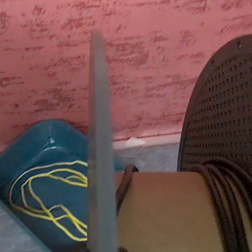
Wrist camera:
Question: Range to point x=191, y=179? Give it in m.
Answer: Its depth is about 0.136m.

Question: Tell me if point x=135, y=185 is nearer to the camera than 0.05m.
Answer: nope

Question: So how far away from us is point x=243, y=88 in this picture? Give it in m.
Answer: Its depth is about 0.139m.

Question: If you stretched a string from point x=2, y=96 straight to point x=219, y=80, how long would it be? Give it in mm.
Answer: Around 434mm.

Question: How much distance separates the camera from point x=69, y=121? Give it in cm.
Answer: Roughly 59.3cm.

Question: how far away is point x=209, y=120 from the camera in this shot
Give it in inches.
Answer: Roughly 6.9in.

